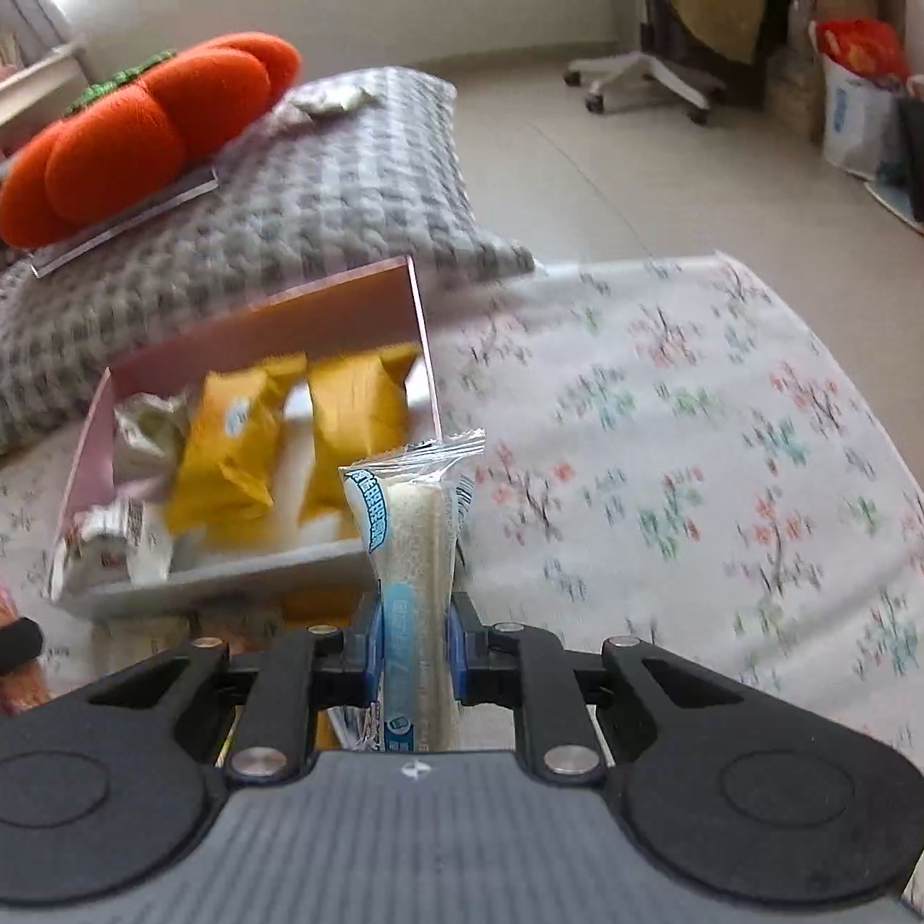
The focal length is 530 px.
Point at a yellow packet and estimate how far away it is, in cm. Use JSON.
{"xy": [360, 415], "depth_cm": 25.7}
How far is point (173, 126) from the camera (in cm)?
34.9
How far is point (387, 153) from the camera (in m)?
0.408
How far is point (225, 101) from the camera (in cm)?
36.2
